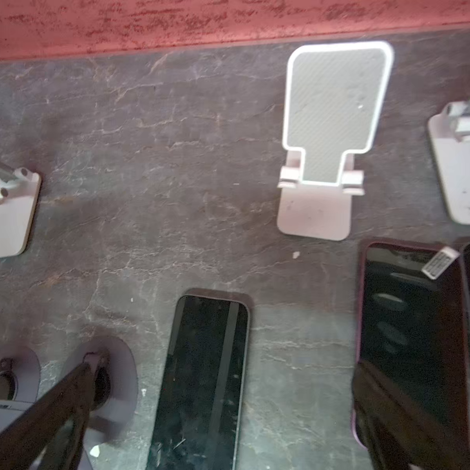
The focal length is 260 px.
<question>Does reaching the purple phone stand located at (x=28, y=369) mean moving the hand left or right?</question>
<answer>left</answer>
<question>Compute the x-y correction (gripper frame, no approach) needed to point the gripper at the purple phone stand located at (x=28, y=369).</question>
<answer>left: 196 mm and down: 151 mm</answer>
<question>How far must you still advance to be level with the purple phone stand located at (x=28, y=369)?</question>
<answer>118 mm</answer>
